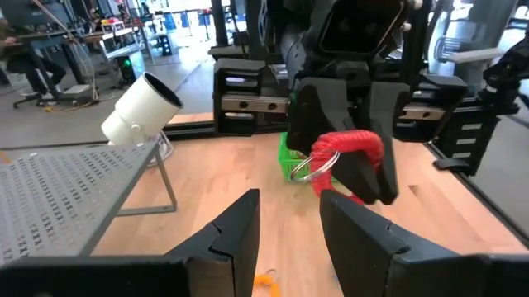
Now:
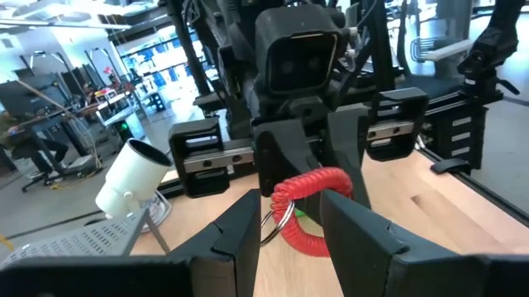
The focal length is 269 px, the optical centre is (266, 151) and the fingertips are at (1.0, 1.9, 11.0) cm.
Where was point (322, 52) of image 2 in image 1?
[381, 20]
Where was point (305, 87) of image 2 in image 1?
[354, 52]
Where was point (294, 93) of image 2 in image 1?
[343, 55]
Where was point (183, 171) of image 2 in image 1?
[219, 107]
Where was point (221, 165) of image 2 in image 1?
[255, 109]
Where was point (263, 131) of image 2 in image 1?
[307, 85]
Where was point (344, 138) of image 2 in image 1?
[381, 108]
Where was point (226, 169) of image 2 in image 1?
[256, 115]
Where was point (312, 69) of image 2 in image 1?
[368, 34]
